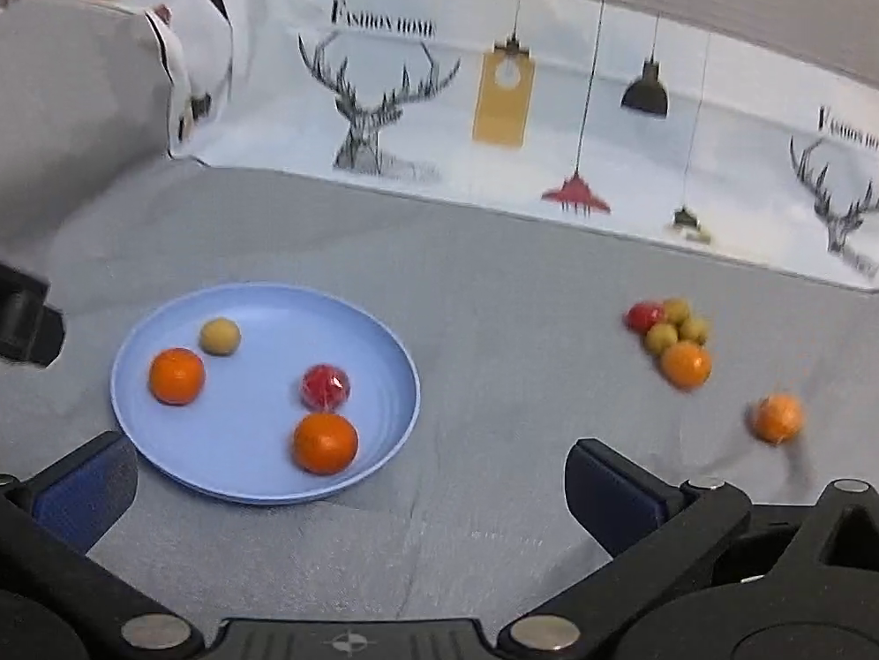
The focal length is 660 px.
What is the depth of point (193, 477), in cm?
36.8
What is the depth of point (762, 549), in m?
0.07
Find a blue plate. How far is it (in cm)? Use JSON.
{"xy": [192, 472], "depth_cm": 37.3}
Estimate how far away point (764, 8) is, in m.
0.62
